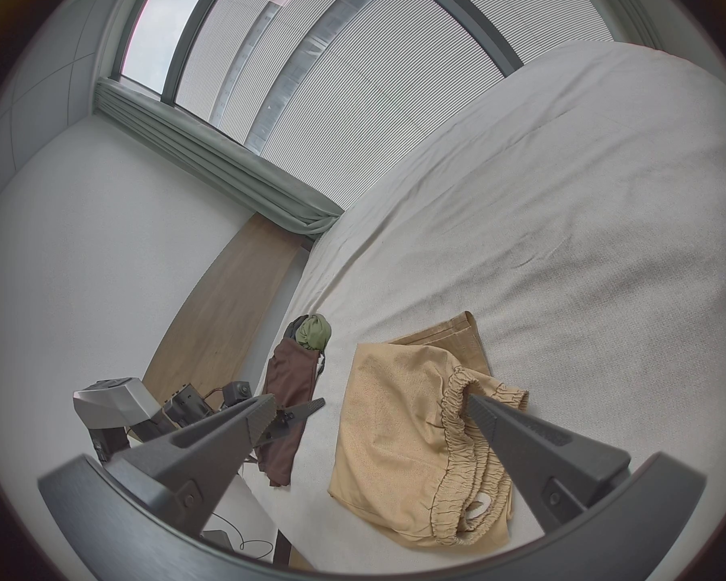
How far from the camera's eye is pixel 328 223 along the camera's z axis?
1349 millimetres

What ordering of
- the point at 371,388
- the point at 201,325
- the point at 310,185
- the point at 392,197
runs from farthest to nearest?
the point at 310,185 > the point at 201,325 > the point at 392,197 > the point at 371,388

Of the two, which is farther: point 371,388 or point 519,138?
point 519,138

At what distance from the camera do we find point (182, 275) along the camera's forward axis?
2.920 feet

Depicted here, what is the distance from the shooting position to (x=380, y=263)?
1.703 feet

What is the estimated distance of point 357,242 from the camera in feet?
2.47

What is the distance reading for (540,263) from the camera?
0.636 feet

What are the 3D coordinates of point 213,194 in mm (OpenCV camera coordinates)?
(-1038, -664, 1184)

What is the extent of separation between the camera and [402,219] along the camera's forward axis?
54.9 centimetres

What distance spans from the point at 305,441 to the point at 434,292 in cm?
40.6

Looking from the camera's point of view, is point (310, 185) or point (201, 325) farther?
point (310, 185)

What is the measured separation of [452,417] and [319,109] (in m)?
1.39

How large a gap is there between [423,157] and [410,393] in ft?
2.77

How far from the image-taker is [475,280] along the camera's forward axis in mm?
263

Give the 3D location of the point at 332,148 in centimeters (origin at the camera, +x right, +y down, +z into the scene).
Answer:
(-18.6, -84.3, 109.1)

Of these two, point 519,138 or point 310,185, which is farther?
point 310,185

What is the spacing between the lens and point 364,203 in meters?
1.02

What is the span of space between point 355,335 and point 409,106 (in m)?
1.18

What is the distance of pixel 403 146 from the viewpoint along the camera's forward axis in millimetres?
1034

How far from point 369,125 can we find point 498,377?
128.5 cm

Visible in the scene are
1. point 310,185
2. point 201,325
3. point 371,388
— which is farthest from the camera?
point 310,185

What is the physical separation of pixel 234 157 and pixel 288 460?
148.0cm

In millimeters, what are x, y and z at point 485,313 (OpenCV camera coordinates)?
(150, 28, 230)
